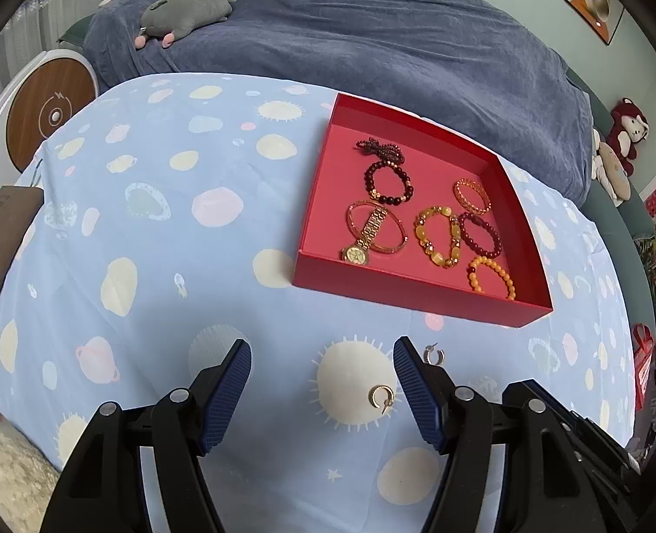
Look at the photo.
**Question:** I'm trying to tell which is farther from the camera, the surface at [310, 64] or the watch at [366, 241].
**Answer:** the surface at [310, 64]

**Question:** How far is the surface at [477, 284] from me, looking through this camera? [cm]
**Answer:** 23.3 centimetres

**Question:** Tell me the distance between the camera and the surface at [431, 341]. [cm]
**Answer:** 20.0 centimetres

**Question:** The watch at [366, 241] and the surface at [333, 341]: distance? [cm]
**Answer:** 9.2 centimetres

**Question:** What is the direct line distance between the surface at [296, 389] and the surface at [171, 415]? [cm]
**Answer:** 11.2 centimetres

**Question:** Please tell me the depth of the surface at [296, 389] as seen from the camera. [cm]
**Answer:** 16.3 centimetres

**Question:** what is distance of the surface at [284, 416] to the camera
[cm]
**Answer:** 15.2 centimetres

